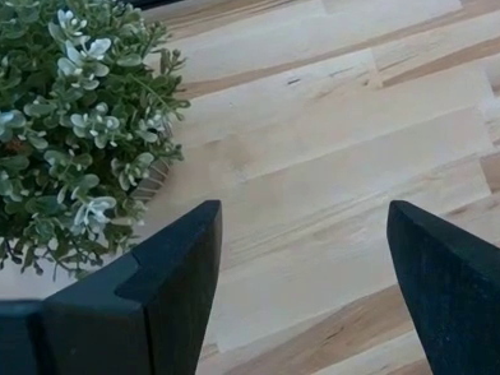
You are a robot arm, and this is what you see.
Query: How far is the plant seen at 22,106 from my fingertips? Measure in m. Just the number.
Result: 0.130
